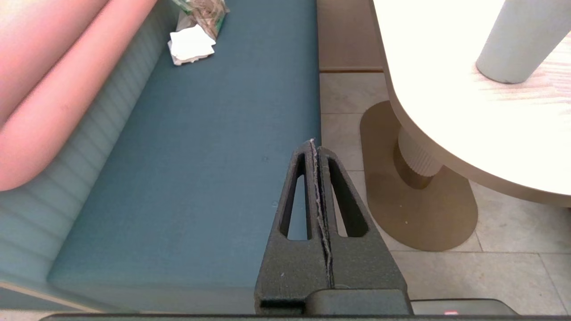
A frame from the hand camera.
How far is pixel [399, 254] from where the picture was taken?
101 centimetres

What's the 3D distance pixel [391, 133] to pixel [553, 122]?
102 centimetres

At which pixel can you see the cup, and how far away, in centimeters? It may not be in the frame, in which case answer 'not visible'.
[517, 40], 31 centimetres

